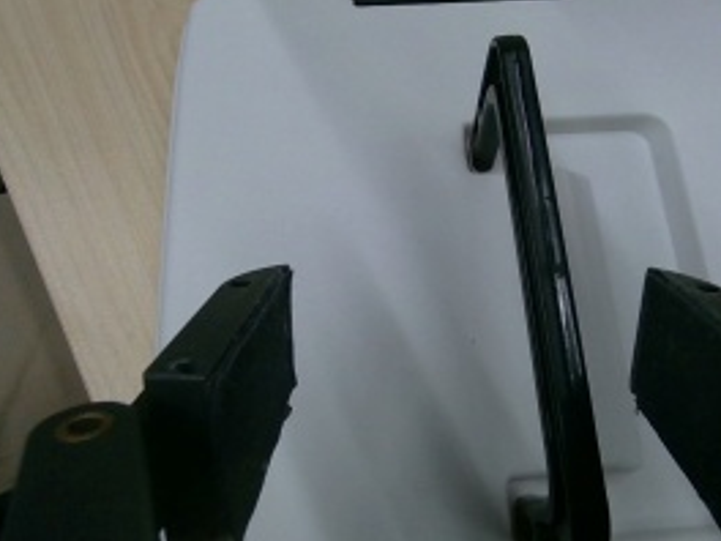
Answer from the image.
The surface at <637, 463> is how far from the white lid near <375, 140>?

Roughly 10.8 centimeters in a straight line.

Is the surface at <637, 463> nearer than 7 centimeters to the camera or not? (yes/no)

no

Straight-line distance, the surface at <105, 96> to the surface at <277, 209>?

Looks like 8.9 centimeters.

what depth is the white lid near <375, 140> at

Around 16.7 centimeters.

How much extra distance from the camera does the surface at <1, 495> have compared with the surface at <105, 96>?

4.3 centimeters farther.

